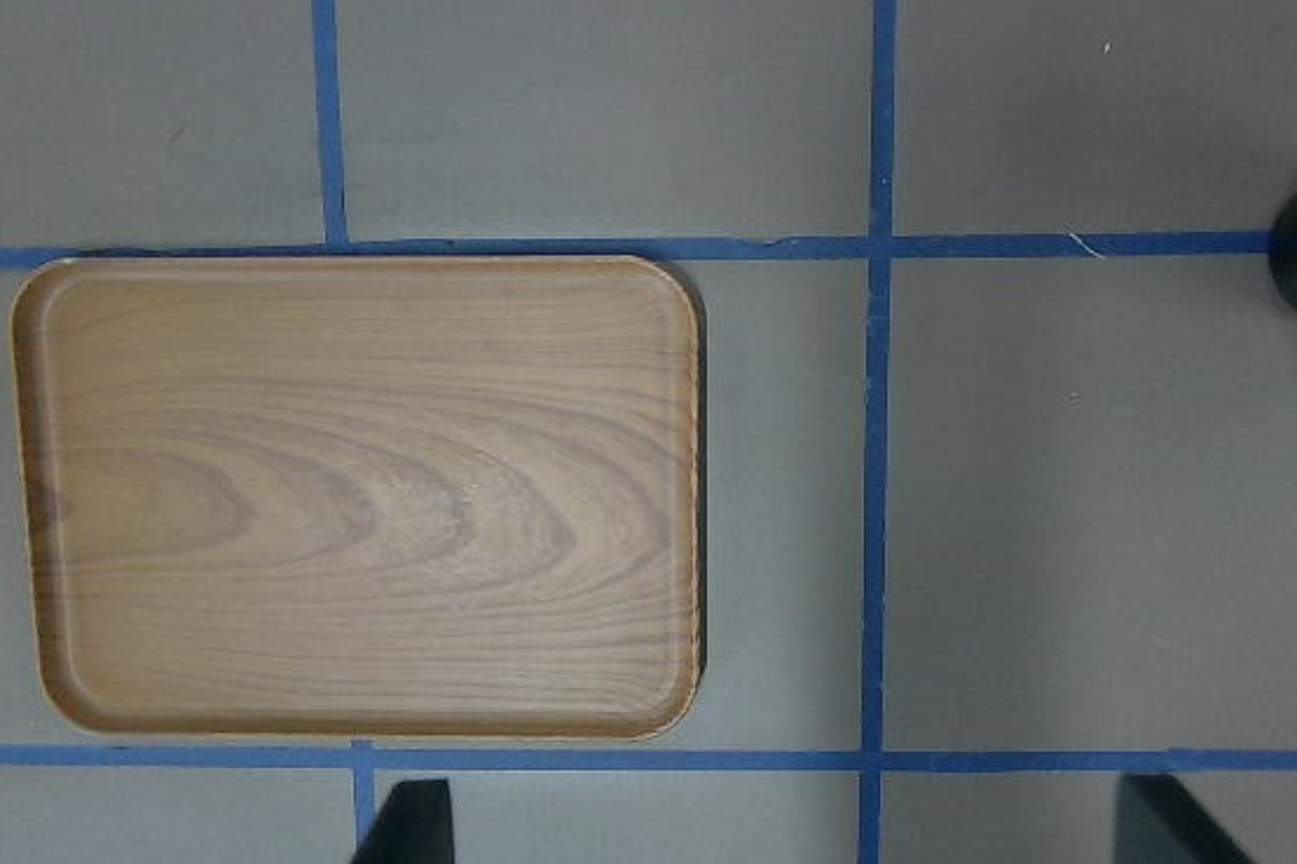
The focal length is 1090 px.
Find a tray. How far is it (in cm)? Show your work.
Position in the image: (345, 492)
Endpoints: (26, 497), (696, 497)
Span in pixels = 696 - 26 = 670 px
Physical span ≈ 31.1 cm
Distance from the camera = focal length · physical span / span in pixels = 1090 · 31.1 / 670 = 50.6 cm
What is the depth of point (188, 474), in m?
0.504
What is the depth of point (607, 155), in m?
0.481
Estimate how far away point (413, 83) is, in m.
0.478
